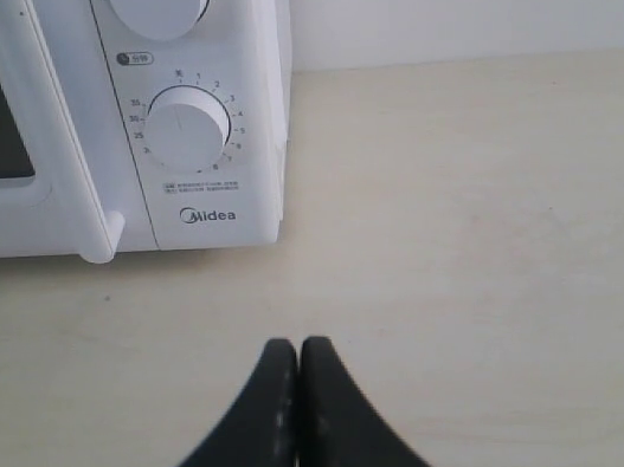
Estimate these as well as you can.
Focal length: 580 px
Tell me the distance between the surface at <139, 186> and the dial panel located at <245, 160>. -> 69mm
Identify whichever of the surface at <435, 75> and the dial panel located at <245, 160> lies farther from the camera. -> the surface at <435, 75>
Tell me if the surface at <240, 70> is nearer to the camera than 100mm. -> no
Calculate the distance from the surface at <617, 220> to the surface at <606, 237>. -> 22mm
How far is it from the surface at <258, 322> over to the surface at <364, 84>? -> 353mm
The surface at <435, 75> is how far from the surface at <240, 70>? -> 376mm
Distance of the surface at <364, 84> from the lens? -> 626mm
